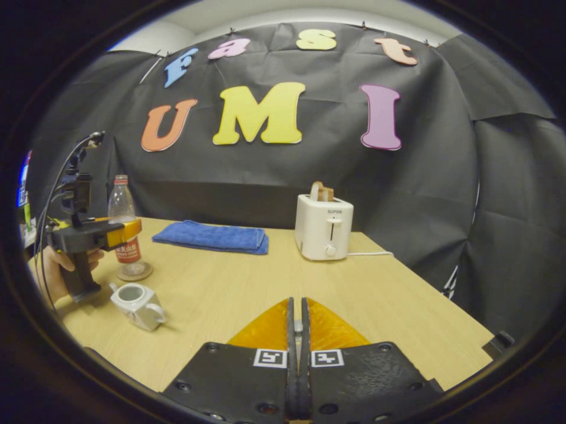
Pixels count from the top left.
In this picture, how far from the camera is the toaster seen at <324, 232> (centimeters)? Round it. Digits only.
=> 46
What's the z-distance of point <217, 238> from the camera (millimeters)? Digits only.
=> 549
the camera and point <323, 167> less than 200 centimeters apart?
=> yes
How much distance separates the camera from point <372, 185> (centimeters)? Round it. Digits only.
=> 63
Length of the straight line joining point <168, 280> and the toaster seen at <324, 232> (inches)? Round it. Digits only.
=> 15
